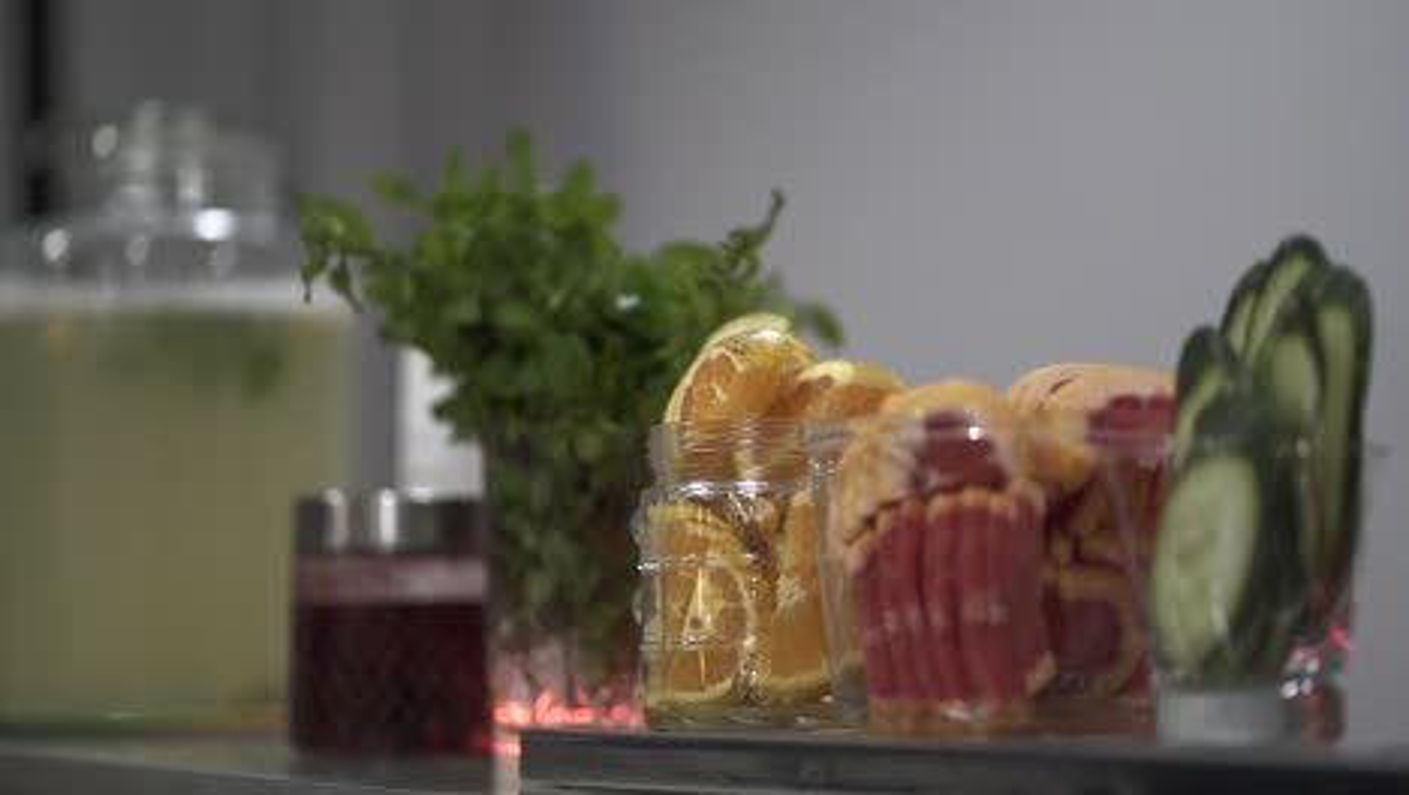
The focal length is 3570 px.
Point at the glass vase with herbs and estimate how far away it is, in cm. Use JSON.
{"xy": [549, 386], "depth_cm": 156.7}
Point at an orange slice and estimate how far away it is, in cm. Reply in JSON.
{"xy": [796, 615], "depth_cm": 134.1}
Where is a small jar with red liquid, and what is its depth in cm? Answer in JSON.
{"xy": [389, 624], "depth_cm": 170.8}
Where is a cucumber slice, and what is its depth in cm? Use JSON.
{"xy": [1341, 414], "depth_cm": 120.7}
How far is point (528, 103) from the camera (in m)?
2.129
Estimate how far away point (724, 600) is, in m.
1.360
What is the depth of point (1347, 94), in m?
1.518
